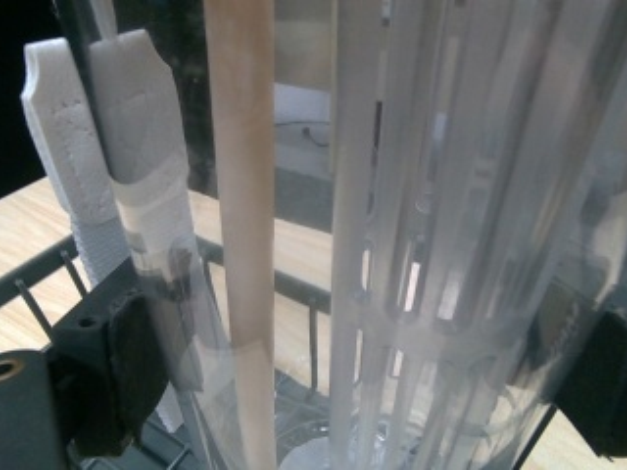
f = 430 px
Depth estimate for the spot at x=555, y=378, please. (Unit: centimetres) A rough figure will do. approx. 8 cm
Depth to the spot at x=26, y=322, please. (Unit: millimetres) approx. 274 mm
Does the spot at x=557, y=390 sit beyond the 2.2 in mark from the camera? yes
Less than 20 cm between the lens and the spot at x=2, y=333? no
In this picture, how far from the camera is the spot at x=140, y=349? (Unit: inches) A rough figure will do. approx. 3 in
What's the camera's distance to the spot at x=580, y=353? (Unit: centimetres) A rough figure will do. approx. 8 cm
